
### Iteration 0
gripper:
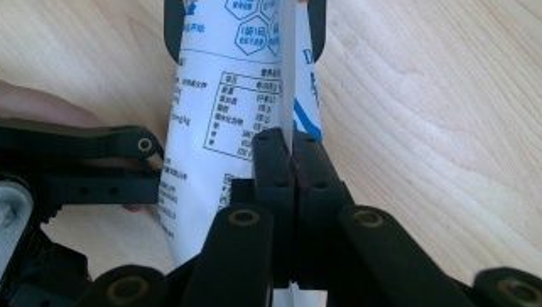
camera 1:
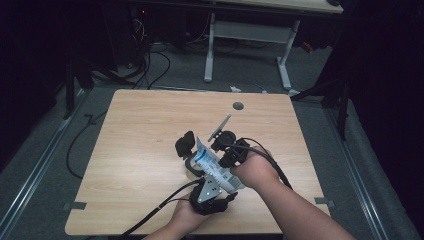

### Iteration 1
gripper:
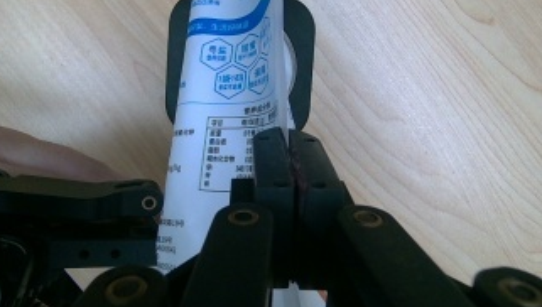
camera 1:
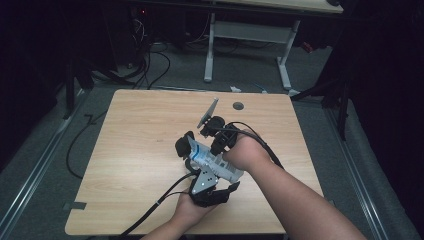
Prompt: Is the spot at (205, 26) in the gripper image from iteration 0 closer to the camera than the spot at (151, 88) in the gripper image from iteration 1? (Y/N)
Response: Y

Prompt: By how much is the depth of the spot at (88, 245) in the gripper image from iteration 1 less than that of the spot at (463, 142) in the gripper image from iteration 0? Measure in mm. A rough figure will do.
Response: 136mm

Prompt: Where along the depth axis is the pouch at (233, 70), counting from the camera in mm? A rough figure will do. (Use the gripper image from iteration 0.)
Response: 131mm

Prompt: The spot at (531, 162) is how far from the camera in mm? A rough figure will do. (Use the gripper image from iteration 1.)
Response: 285mm

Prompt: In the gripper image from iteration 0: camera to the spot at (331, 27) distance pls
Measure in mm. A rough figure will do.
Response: 247mm

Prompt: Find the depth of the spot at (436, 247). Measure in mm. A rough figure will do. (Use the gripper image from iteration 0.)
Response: 261mm

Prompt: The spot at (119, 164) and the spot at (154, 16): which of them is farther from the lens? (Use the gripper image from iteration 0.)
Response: the spot at (154, 16)

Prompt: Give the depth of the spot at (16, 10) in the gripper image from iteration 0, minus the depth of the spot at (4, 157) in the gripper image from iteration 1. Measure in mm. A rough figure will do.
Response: 80mm

